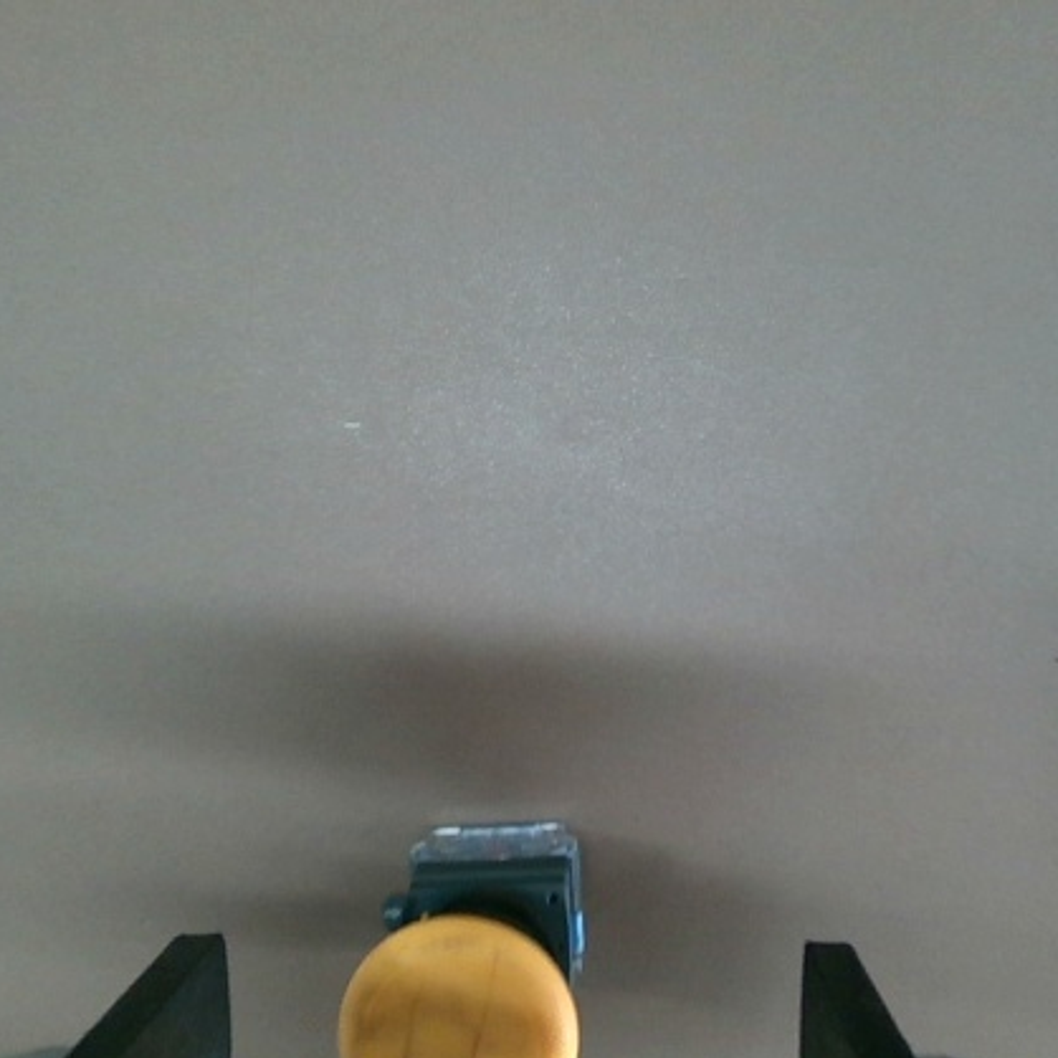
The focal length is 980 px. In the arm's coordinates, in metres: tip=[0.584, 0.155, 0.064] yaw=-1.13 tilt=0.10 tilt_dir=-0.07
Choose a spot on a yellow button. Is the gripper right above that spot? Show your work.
Yellow button: pixel (461, 1039)
Spot straight below the gripper: (524, 967)
Gap right in the image ≈ -0.011 m
Gap up in the image ≈ -0.008 m
Image right, in the arm's axes = (cos(yaw), sin(yaw)) = (cos(-1.13), sin(-1.13)) = (0.427, -0.904)
Image up, in the arm's axes = (-sin(yaw), cos(yaw)) = (0.904, 0.427)
Move = gap right × image right + gap up × image up = -0.011 × (0.427, -0.904) + (-0.008) × (0.904, 0.427) = (-0.012, 0.007) m
New position = tip + move = (0.584, 0.155) + (-0.012, 0.007) = (0.572, 0.162) m
Length of the move = √((-0.012)² + 0.007²) = 0.014 m
Lined up (within 0.02 m)? 0.014 < 0.02, so yes
